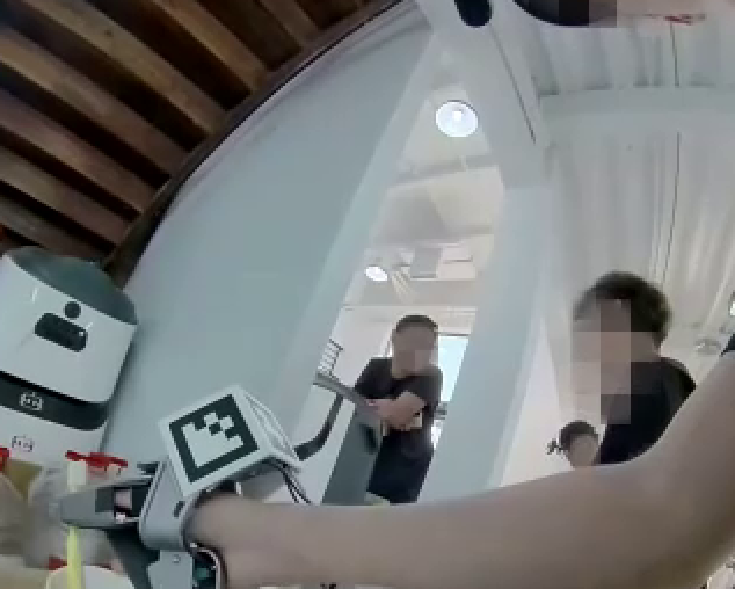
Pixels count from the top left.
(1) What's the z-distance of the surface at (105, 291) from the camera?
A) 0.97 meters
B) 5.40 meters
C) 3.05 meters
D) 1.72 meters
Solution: A
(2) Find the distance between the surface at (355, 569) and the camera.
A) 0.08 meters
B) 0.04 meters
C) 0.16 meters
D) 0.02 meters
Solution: C
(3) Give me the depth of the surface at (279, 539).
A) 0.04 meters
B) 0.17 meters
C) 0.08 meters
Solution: B
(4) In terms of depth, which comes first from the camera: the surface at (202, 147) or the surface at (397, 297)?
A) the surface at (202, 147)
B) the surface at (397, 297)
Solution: A
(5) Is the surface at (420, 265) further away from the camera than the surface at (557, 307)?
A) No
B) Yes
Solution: B
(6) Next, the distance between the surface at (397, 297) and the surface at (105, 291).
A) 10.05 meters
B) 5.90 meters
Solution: B
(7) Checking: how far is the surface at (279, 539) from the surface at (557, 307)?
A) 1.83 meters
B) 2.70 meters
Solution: B
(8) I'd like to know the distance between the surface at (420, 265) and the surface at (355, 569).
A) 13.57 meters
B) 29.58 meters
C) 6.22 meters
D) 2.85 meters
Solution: C
